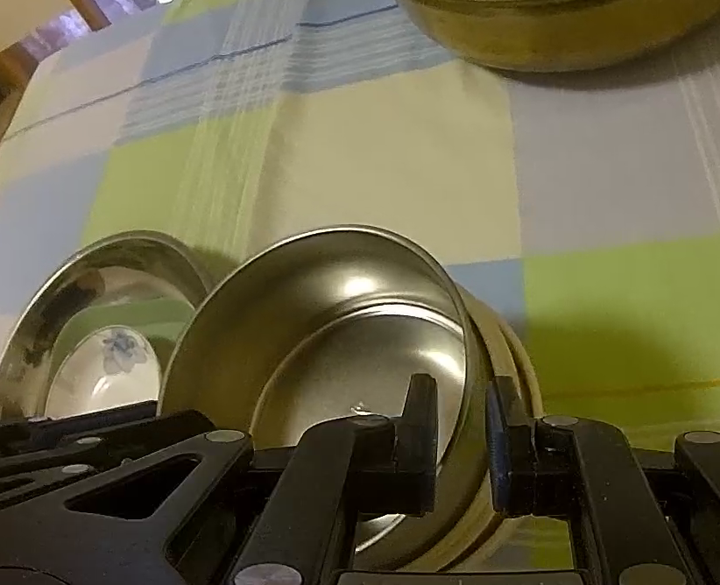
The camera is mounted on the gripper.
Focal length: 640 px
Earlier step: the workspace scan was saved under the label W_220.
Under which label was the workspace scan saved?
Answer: The workspace scan was saved under the label W_220.
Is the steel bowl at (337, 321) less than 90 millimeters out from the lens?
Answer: No.
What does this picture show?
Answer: A black robotic gripper reaches towards nested and neighbouring bowls on a table covered with a colourful checked cloth.
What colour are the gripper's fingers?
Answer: The gripper's fingers are black.
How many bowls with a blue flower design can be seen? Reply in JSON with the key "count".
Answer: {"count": 1}
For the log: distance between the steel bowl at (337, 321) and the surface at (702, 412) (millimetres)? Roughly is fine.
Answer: Approximately 158 millimeters.
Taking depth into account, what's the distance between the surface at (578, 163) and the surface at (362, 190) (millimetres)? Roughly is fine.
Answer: Around 129 millimeters, point to point.
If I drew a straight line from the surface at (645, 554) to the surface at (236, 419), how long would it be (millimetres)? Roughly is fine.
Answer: Somewhere around 169 millimeters.
